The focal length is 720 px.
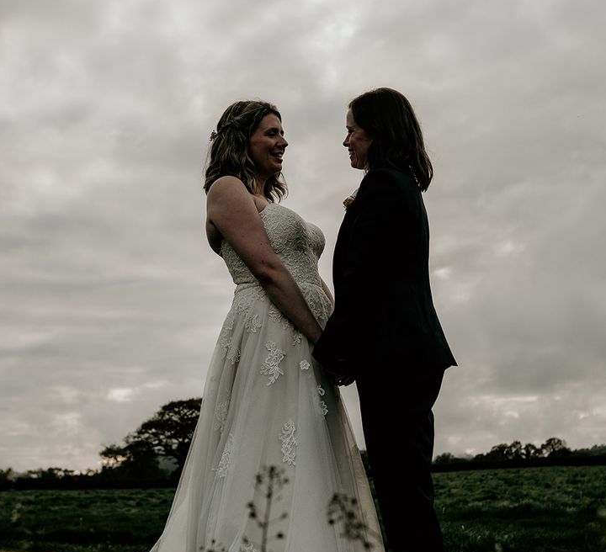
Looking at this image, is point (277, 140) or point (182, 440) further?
point (182, 440)

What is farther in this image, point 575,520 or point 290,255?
point 575,520

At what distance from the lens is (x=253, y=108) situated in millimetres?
5732

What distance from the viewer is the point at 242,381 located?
190 inches

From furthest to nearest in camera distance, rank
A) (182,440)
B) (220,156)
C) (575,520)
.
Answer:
(182,440), (575,520), (220,156)

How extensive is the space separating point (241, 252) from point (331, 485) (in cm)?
165

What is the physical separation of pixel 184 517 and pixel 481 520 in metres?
7.88

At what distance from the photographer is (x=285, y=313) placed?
488cm

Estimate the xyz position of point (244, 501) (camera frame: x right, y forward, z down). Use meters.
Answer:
(-0.35, 4.36, 1.36)

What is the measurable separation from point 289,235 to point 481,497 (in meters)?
12.0

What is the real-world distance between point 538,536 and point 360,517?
526cm

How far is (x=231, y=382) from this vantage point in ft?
16.4

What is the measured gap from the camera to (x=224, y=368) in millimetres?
5048

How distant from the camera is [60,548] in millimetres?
10780

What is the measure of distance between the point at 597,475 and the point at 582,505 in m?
7.58

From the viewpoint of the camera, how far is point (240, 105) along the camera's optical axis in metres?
5.80

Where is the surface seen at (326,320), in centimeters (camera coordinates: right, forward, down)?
(17, 509, 31)

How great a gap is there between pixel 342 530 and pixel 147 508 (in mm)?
15209

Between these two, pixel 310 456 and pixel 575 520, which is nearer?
pixel 310 456

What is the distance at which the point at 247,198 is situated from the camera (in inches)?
199

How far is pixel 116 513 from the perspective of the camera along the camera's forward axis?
16364 millimetres

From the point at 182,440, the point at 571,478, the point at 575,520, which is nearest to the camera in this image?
the point at 575,520

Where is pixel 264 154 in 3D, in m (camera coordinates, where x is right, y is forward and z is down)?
(-0.30, 5.66, -0.95)
